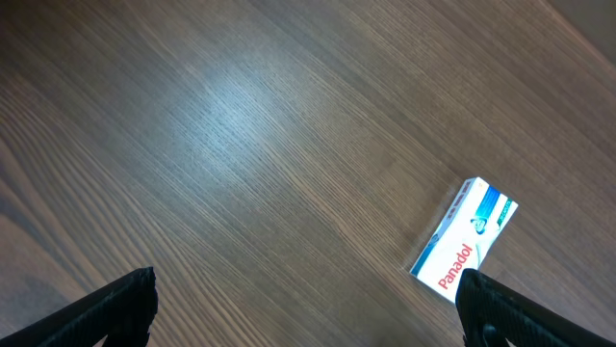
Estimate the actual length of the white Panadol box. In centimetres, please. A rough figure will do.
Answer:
My estimate is 12 centimeters.
